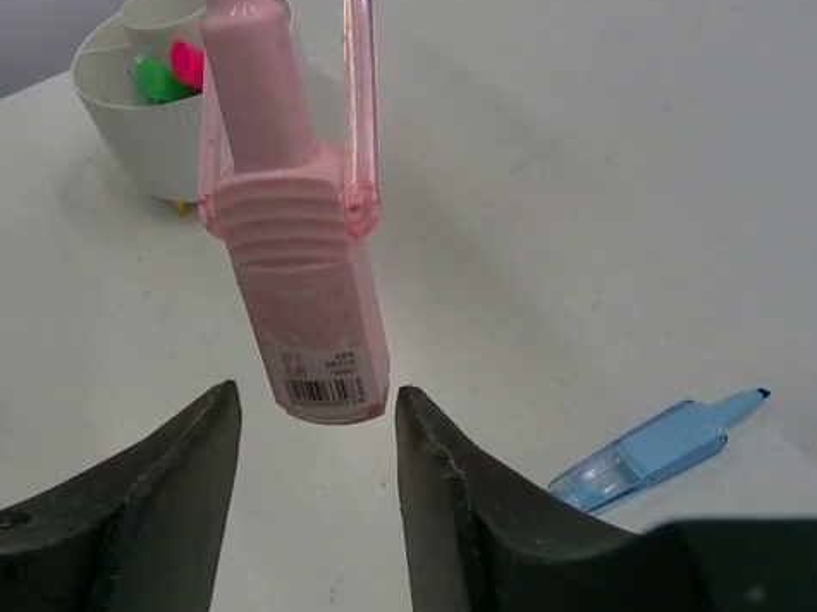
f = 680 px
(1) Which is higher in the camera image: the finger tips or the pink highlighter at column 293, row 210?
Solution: the pink highlighter at column 293, row 210
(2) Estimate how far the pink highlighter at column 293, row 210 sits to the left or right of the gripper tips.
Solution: 0.1 cm left
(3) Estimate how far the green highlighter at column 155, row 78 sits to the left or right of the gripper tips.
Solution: 10.2 cm left
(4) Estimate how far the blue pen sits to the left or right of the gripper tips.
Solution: 15.6 cm right
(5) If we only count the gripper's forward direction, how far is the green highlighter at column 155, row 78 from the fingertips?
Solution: ~26.6 cm
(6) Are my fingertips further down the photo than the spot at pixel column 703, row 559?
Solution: no
